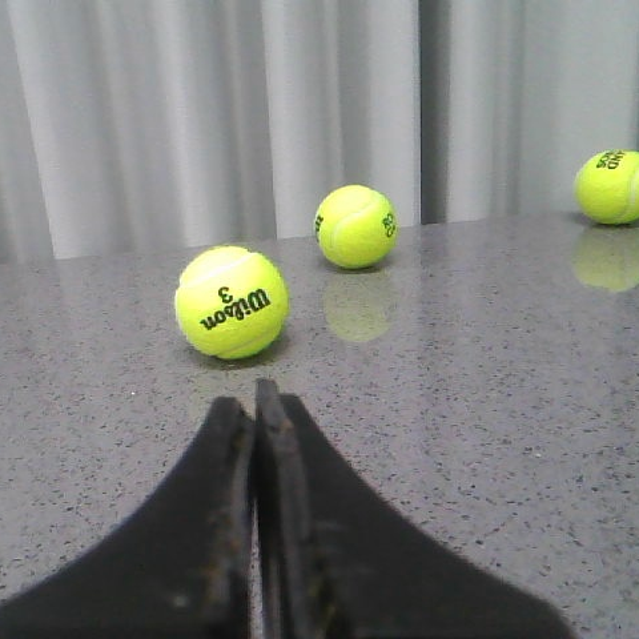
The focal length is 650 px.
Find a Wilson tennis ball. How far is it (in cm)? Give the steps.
Pixel: (356, 218)
Endpoints: (314, 226), (397, 226)
Apparent size = 397 − 314 = 83 px
Actual size ≈ 6.6 cm
Distance = focal length × actual size / apparent size = 650 × 6.6 / 83 = 51.7 cm
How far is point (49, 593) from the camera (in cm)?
6.0
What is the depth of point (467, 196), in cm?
66.8
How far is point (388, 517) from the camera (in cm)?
7.8
